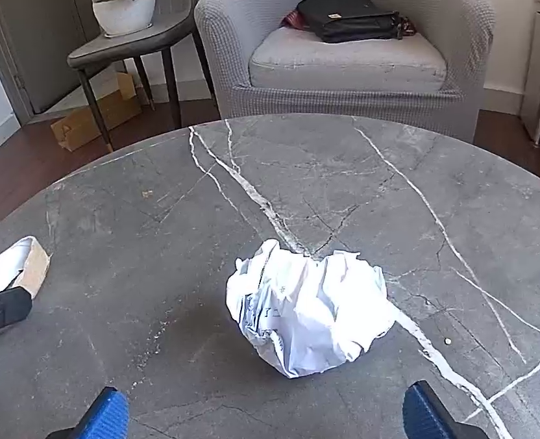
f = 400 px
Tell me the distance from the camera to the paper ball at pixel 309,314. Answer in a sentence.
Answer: The distance from the camera to the paper ball at pixel 309,314 is 5.0in.
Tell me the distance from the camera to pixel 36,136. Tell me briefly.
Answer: The distance from the camera to pixel 36,136 is 72.6in.
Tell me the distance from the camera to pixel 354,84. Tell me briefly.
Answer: The distance from the camera to pixel 354,84 is 35.4in.
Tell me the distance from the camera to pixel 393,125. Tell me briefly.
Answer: The distance from the camera to pixel 393,125 is 11.3in.
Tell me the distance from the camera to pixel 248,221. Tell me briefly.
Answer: The distance from the camera to pixel 248,221 is 8.6in.
